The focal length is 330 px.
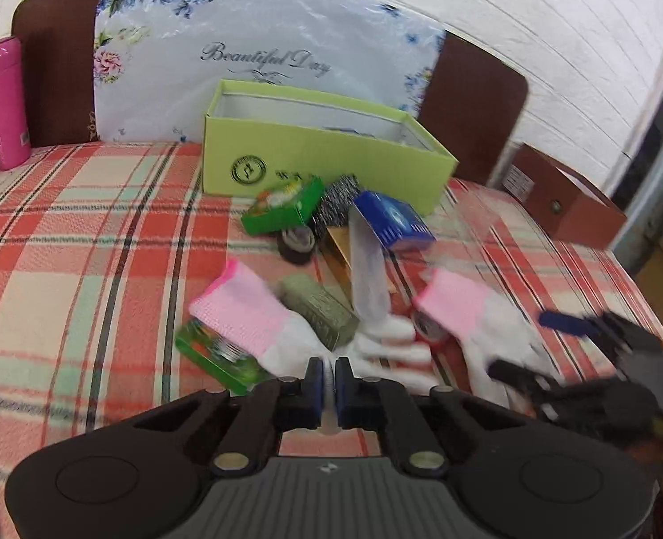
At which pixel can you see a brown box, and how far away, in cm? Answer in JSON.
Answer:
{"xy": [564, 197], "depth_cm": 46.3}

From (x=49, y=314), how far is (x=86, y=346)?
0.048 meters

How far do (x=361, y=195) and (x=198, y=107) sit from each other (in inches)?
10.97

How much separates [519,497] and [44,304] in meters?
0.291

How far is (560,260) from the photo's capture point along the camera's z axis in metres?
0.462

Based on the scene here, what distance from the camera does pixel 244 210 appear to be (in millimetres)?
319

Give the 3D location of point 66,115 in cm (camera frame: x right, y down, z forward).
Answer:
(-37.9, -22.9, 32.3)

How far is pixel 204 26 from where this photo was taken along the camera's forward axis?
0.309 metres

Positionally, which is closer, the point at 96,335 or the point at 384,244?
the point at 96,335

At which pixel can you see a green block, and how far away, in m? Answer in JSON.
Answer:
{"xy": [324, 308], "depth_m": 0.205}

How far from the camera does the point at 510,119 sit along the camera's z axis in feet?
1.625

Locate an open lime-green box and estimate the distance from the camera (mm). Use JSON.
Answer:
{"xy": [324, 161], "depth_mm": 322}

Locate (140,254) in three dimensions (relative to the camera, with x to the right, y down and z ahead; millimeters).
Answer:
(-160, -14, 245)

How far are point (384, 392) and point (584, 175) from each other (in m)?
0.909

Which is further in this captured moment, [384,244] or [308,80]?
[308,80]

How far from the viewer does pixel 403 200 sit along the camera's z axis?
14.93 inches

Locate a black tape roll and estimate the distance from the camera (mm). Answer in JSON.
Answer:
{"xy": [297, 246], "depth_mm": 278}

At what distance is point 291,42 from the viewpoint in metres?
0.354

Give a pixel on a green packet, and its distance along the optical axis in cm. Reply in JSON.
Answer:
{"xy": [217, 357], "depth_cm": 18.2}

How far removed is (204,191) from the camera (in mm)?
318

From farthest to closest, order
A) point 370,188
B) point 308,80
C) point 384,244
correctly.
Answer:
point 308,80 > point 370,188 > point 384,244

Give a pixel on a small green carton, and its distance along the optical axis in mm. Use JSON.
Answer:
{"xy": [284, 206], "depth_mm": 271}

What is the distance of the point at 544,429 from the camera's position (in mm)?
59
